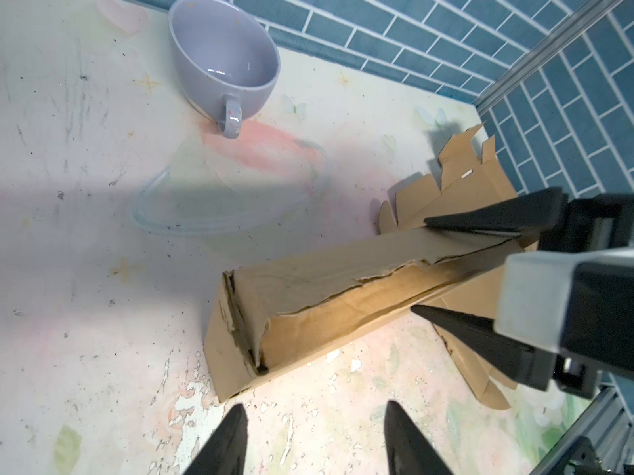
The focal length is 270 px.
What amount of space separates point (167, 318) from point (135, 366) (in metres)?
0.04

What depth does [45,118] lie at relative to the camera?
0.27 m

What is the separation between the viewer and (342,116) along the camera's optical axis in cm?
48.0

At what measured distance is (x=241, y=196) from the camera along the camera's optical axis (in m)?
0.33

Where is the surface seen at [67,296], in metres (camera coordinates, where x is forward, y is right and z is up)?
(0.221, -0.214, -0.047)

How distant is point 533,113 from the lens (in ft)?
2.37

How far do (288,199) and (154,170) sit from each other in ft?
0.51

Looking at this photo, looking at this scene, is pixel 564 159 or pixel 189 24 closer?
pixel 189 24

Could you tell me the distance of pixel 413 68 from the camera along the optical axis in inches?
25.19

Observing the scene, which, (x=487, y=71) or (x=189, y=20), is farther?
(x=487, y=71)

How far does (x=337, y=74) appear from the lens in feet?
1.70

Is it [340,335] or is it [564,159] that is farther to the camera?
[564,159]

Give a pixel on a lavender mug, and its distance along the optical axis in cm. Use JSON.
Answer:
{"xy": [226, 61], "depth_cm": 36.7}

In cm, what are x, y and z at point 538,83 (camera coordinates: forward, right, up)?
(71.3, 55.7, 35.9)

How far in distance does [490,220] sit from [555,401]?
0.54 m

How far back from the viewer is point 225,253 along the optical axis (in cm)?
29.7

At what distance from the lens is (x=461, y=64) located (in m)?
0.67

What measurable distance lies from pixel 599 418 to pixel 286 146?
78.7 cm
